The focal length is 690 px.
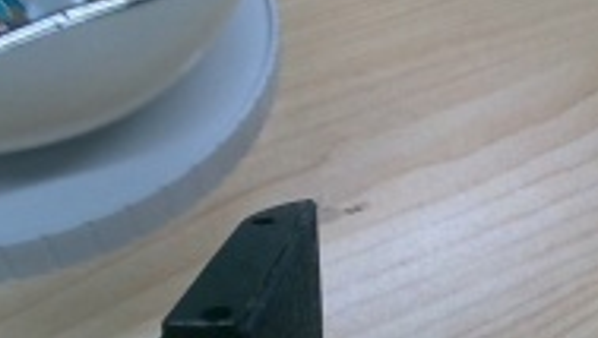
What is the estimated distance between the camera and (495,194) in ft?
0.687

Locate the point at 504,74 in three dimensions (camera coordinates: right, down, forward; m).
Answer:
(0.074, -0.035, 0.243)

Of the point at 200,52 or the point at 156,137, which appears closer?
the point at 200,52

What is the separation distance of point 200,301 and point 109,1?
84 mm

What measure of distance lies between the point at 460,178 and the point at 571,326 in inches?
2.27

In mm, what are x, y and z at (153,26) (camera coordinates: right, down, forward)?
(-29, -29, 152)

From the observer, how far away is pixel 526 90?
239mm

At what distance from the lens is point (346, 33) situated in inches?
9.82

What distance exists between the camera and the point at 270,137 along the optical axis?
21.8 centimetres

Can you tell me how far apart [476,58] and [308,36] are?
6.1 cm

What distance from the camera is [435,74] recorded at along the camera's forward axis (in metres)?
0.240

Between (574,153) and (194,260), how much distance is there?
0.128 m

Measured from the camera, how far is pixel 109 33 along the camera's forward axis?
0.144 meters

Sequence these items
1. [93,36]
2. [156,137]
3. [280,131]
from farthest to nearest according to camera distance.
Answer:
[280,131], [156,137], [93,36]

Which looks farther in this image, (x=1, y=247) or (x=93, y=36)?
(x=1, y=247)

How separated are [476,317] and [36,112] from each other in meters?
0.117

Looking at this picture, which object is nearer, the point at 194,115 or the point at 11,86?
the point at 11,86

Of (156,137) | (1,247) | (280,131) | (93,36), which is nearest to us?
(93,36)

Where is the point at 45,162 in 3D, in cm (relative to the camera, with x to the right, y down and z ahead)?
(-6.3, -0.1, 19.1)

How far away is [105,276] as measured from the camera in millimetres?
187

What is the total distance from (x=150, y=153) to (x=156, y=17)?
54 millimetres

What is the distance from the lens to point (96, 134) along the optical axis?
19.8 centimetres

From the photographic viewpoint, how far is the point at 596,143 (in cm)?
22.5
